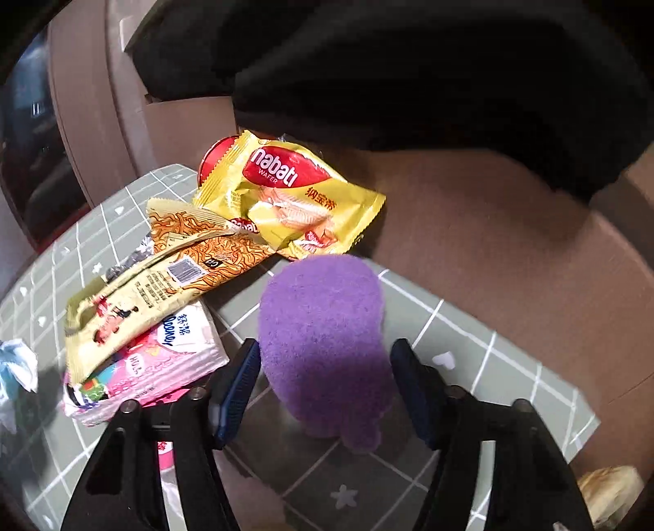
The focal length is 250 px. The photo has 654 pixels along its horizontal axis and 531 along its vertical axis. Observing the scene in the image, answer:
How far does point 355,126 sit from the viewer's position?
12.3 centimetres

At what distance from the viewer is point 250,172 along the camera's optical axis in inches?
5.84

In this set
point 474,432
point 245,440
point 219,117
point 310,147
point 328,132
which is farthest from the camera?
point 219,117

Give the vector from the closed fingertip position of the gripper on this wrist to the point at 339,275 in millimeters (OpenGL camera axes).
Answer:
(6, 37, -3)

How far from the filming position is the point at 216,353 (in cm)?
11.9

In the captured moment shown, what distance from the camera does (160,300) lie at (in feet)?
0.389

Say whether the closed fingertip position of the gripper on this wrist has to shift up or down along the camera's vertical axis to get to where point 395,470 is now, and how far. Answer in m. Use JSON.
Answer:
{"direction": "down", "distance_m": 0.060}

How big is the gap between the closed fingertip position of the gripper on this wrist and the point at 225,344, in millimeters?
63

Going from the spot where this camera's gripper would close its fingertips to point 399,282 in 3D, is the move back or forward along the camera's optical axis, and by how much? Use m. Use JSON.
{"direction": "forward", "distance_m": 0.044}

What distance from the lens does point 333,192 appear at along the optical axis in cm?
15.4

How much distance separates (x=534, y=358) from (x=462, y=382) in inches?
2.68

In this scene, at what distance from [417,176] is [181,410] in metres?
0.155

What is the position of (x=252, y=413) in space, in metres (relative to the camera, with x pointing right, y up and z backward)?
(-0.039, -0.072, -0.114)

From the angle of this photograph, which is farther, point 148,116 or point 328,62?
point 148,116

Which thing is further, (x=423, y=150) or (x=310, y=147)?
(x=310, y=147)

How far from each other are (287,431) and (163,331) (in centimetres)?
8.4

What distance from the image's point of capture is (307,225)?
0.161 m

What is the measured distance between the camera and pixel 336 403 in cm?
9.3

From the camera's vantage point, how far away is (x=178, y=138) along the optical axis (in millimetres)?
325

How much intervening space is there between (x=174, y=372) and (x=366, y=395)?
95 millimetres

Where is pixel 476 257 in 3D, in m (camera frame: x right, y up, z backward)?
(0.090, 0.012, -0.130)

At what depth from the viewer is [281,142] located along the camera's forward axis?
0.147 meters

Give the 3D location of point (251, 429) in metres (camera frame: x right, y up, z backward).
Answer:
(-0.038, -0.078, -0.109)

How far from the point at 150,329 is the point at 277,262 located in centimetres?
10.2

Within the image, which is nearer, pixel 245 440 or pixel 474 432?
pixel 474 432

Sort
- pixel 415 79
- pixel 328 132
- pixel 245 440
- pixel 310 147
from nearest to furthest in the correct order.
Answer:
pixel 415 79, pixel 245 440, pixel 328 132, pixel 310 147

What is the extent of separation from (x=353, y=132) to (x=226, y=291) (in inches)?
5.19
